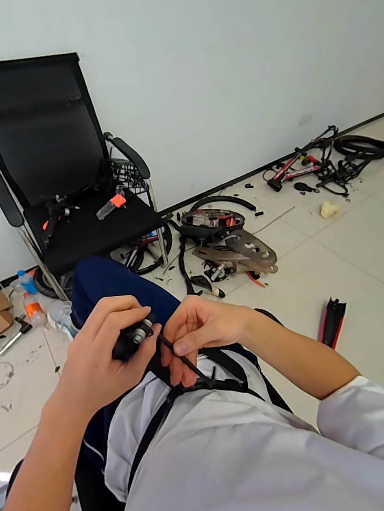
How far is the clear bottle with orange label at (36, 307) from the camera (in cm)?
122.8
